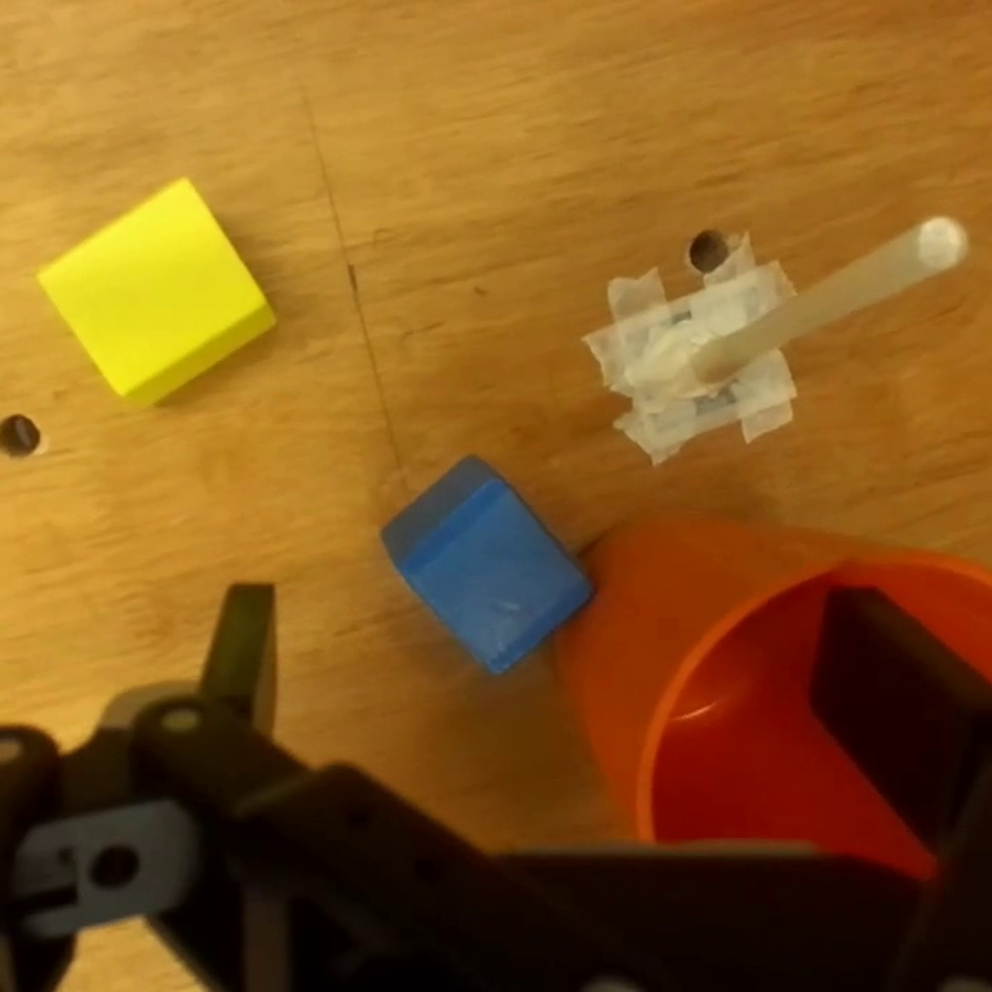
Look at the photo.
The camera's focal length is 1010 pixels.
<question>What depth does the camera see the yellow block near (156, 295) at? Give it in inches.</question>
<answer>7.5</answer>
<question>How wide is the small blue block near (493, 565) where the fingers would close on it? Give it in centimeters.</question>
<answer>2.8</answer>
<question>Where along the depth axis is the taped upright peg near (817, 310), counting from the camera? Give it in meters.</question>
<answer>0.167</answer>
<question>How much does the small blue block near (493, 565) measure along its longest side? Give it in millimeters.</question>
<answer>40</answer>
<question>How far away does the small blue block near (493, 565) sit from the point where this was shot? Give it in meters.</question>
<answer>0.205</answer>
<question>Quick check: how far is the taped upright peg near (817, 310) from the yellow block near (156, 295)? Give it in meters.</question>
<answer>0.116</answer>
